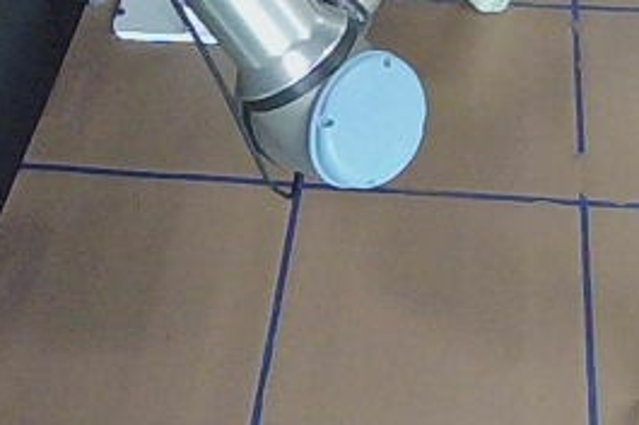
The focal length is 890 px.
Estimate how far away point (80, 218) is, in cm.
122.2
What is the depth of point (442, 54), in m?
1.41
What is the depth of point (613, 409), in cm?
106.4
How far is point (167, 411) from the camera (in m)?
1.06
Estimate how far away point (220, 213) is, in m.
1.23
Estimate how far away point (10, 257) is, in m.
1.19
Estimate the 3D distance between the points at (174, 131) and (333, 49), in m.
0.67
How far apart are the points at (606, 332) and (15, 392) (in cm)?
72.9
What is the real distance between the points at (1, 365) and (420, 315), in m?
0.52
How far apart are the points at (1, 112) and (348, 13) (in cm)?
77.7
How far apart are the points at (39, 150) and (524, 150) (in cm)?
70.3
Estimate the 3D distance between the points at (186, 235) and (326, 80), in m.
0.56
